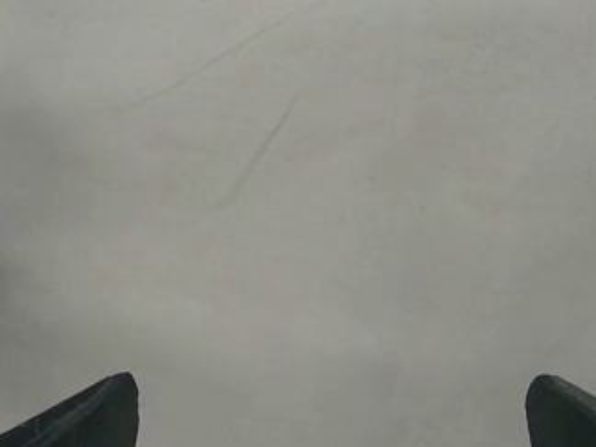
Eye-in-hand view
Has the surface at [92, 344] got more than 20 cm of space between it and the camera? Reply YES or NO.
YES
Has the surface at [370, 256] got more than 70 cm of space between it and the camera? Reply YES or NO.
NO
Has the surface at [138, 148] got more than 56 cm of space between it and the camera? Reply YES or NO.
NO
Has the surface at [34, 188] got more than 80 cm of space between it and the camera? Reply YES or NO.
NO
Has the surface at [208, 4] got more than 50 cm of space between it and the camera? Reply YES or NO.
NO
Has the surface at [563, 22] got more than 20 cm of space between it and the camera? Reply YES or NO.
YES
